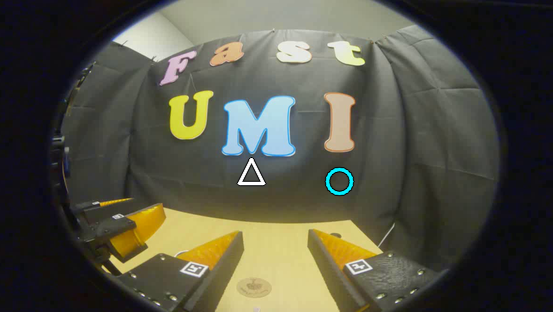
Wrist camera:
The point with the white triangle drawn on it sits 70.9 cm from the camera.
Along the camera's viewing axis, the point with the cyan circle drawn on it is 64.4 cm out.
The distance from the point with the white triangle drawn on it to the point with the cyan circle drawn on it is 41.9 cm.
